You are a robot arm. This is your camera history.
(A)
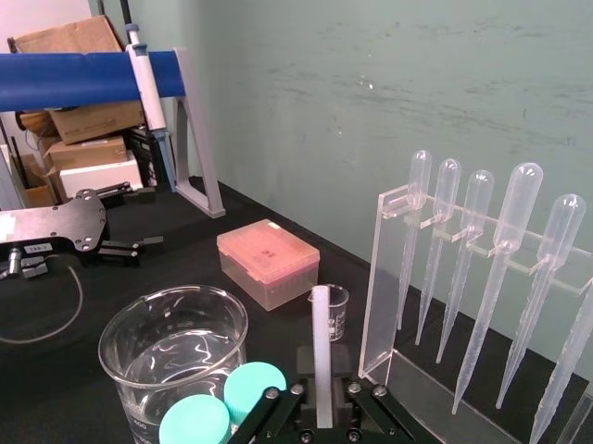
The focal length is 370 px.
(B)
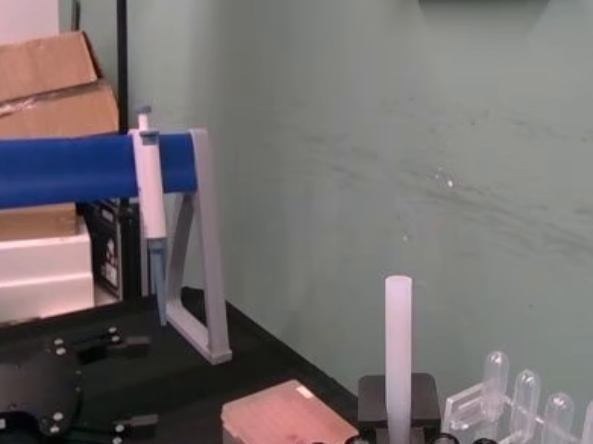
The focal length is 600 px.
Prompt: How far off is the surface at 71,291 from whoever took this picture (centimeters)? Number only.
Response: 182.5

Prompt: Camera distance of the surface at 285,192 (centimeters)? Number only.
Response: 125.8

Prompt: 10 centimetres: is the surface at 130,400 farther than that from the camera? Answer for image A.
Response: Yes.

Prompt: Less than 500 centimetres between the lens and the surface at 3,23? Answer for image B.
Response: Yes.

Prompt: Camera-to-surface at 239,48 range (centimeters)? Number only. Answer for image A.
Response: 107.3

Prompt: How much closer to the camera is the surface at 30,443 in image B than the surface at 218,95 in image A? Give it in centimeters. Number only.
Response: 65.2

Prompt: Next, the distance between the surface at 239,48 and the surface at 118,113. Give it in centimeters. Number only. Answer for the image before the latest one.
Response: 90.9

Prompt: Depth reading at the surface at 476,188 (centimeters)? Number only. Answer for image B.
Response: 83.2

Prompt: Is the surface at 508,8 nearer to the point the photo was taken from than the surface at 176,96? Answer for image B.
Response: Yes.

